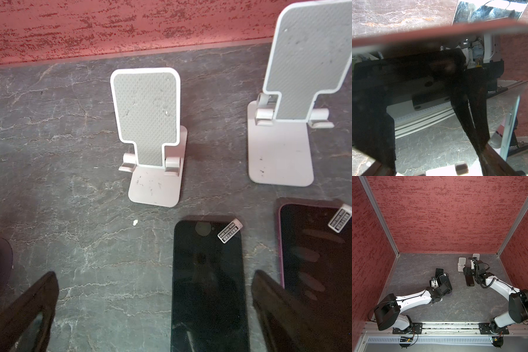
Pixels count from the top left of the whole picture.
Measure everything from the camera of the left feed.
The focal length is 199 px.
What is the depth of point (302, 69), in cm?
18.3
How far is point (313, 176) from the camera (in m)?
0.22
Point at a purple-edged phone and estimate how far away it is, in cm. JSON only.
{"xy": [324, 274], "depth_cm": 18.6}
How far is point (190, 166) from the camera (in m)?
0.26
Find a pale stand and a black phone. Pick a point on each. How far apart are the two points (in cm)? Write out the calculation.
Pale stand: at (148, 122), depth ≈ 19.8 cm
Black phone: at (205, 289), depth ≈ 20.1 cm
Offset across the image ≈ 16.9 cm
Depth offset = 20.1 − 19.8 = 0.3 cm
Distance = √(offset across the image² + depth offset²) = √(16.9² + 0.3²) = 16.9 cm
